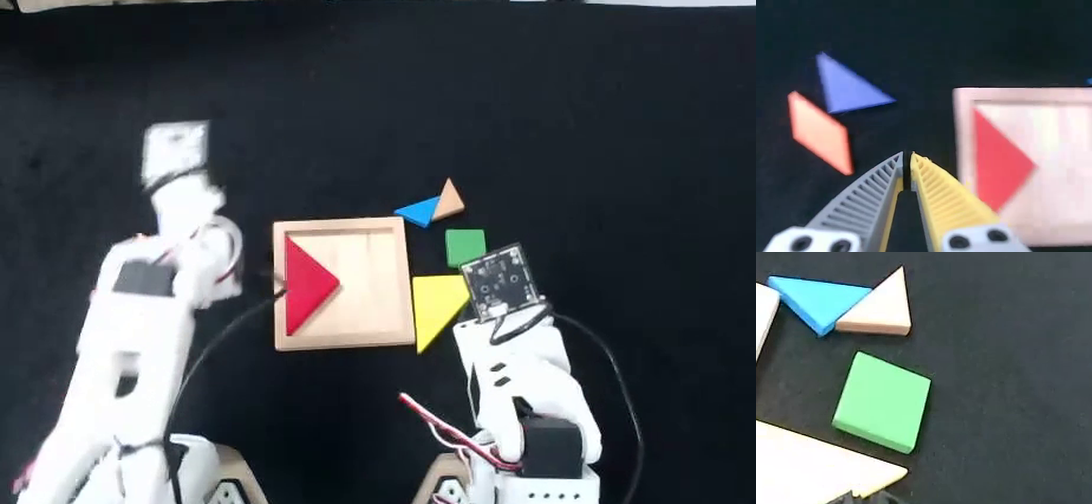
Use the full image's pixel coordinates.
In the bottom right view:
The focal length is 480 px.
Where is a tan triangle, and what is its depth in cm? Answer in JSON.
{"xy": [882, 309], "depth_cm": 21.3}
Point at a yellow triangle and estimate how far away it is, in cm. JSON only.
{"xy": [774, 488], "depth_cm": 18.1}
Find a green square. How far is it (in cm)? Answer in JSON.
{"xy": [882, 401], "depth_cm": 19.5}
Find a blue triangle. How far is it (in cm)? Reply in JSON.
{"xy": [817, 297], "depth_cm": 20.7}
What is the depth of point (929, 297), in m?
0.23
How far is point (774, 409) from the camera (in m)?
0.19
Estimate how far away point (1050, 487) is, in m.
0.21
